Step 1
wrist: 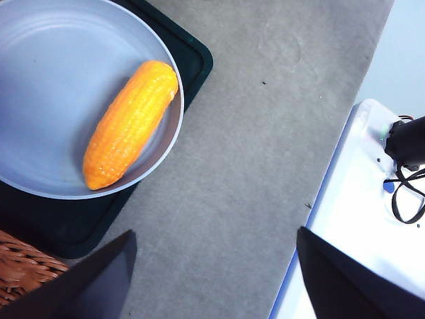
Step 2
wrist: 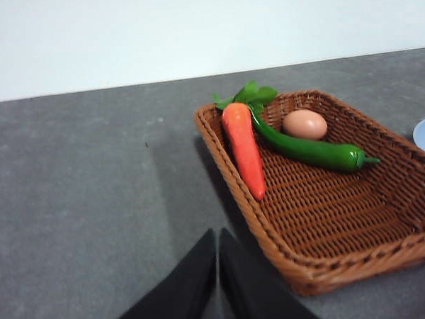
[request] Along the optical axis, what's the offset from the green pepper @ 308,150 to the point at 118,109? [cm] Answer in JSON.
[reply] {"estimate_cm": 23.1}
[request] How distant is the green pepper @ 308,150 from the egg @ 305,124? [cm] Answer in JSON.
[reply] {"estimate_cm": 5.3}
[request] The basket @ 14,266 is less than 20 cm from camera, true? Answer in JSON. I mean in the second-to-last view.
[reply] {"estimate": false}
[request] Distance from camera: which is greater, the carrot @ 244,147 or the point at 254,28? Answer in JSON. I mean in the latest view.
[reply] {"estimate": "point at 254,28"}
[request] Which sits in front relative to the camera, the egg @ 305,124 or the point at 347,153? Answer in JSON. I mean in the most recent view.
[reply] {"estimate": "point at 347,153"}
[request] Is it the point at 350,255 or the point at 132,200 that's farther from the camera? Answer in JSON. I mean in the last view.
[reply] {"estimate": "point at 132,200"}
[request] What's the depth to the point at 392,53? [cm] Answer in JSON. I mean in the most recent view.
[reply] {"estimate_cm": 82.2}
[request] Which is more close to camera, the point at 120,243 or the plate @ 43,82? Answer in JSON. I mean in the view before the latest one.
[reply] {"estimate": "point at 120,243"}
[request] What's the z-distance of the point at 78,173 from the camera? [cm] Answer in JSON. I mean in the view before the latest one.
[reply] {"estimate_cm": 30.9}
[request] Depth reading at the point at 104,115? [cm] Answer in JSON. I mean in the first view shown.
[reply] {"estimate_cm": 33.0}
